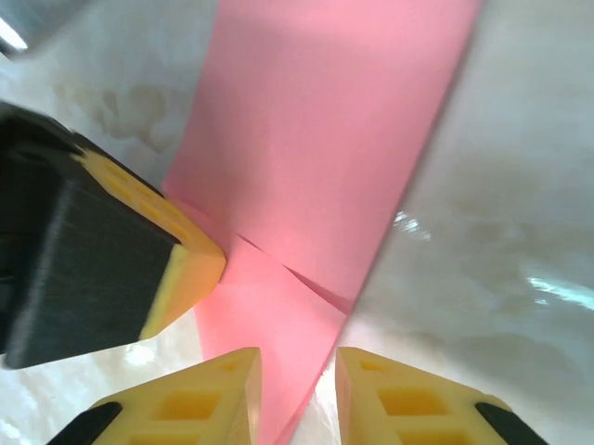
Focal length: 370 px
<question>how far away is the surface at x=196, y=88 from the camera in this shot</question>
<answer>15.1 centimetres.</answer>
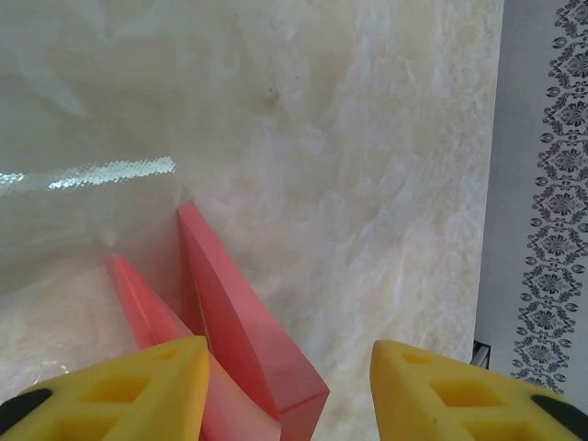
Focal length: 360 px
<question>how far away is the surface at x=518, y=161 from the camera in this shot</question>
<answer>51.6 centimetres.</answer>
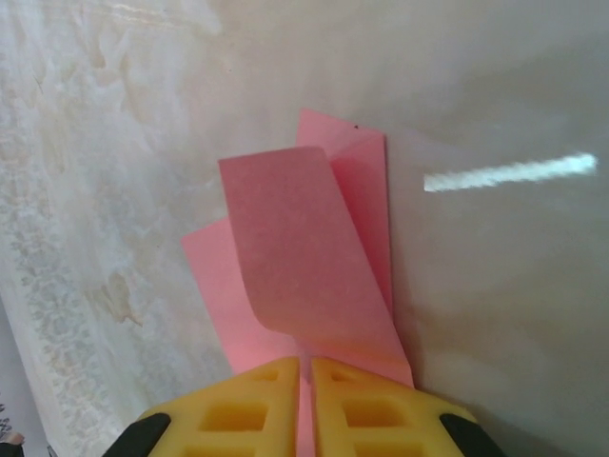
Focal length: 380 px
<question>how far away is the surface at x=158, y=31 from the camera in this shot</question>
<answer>10.5 centimetres.</answer>
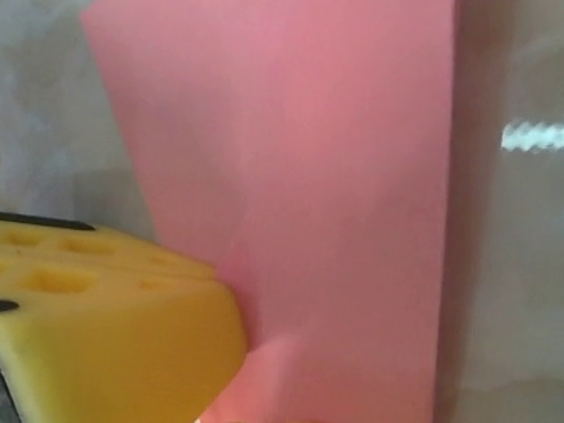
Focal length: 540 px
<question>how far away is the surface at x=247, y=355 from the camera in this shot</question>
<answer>9.5 centimetres.</answer>
